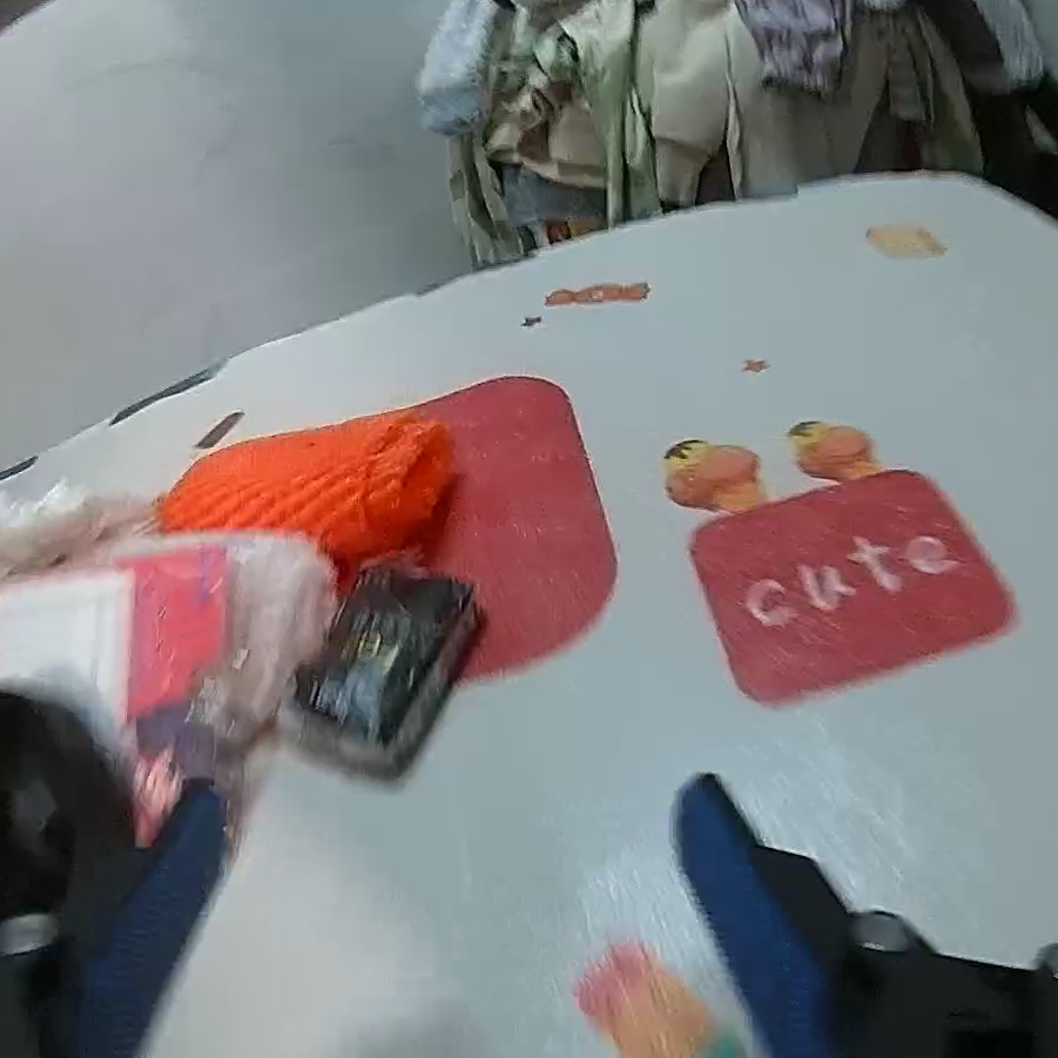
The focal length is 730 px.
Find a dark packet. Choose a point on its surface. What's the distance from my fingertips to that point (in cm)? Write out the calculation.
Where the fingertips would meet: at (458, 803), depth ≈ 12.9 cm
Dark packet: at (388, 662), depth ≈ 21.8 cm
Forward = object depth - fingertip depth = 21.8 - 12.9 = 8.9 cm
Right of the fingertips ≈ -2.0 cm
Down from the fingertips ≈ -1.9 cm
Straight-line distance = sqrt(forward^2 + right^2 + down^2) = sqrt(8.9^2 + (-2.0)^2 + (-1.9)^2) = 9.3 cm
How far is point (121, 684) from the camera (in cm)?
23.4
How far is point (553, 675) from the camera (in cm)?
21.7
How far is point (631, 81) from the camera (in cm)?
54.2
